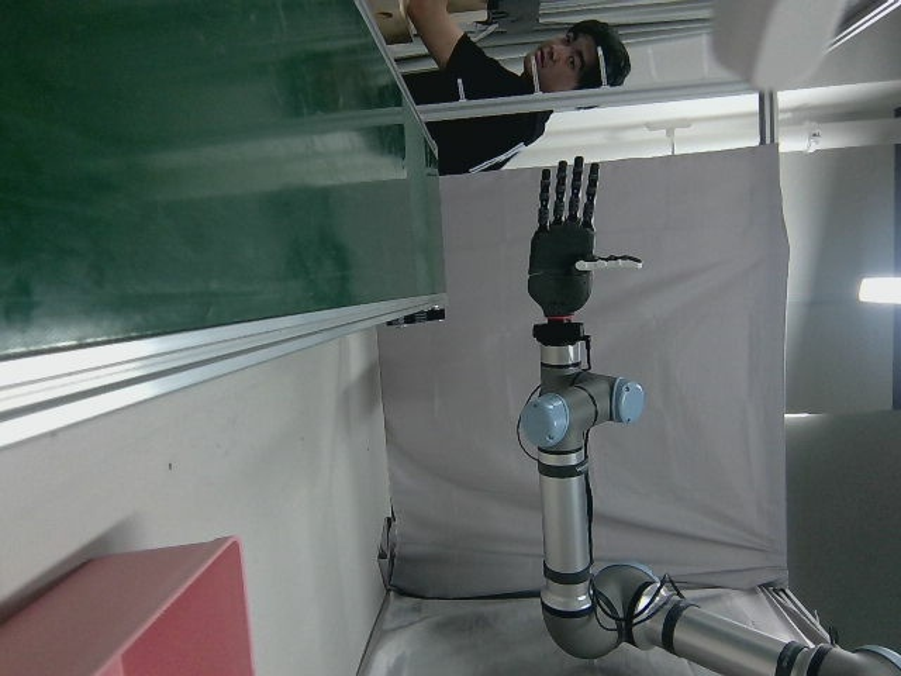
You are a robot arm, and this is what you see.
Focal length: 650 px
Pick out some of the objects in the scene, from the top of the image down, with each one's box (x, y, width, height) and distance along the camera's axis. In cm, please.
- grey curtain: [379, 148, 409, 451]; 151.6 cm
- black plastic part: [528, 223, 66, 94]; 113.1 cm
- black plastic part: [532, 321, 54, 25]; 114.2 cm
- black plastic part: [538, 458, 50, 21]; 105.1 cm
- pink box: [0, 538, 253, 138]; 48.8 cm
- black plastic part: [543, 562, 48, 22]; 106.7 cm
- black plastic part: [662, 600, 33, 55]; 110.0 cm

